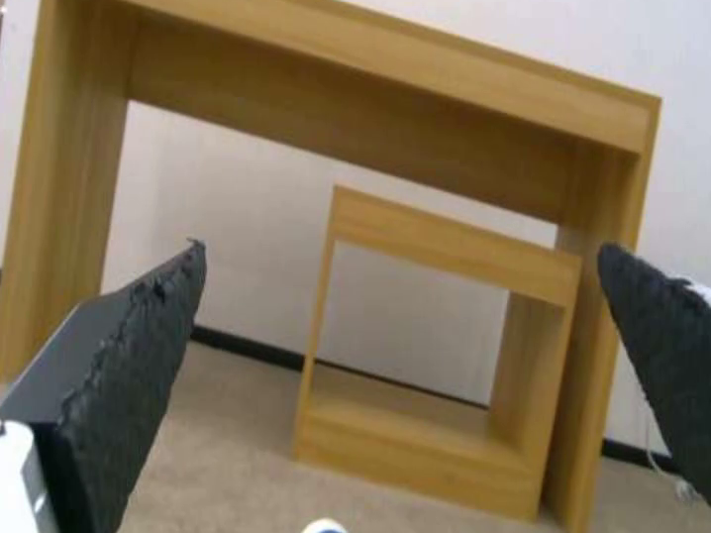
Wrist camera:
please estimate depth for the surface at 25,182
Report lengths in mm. around 1078 millimetres
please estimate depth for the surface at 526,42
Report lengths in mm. around 1729 millimetres
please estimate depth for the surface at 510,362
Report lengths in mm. around 1392 millimetres
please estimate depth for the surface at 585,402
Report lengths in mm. around 1122 millimetres
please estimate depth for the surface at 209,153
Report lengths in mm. around 1746 millimetres
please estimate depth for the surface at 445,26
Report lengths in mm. around 1722 millimetres
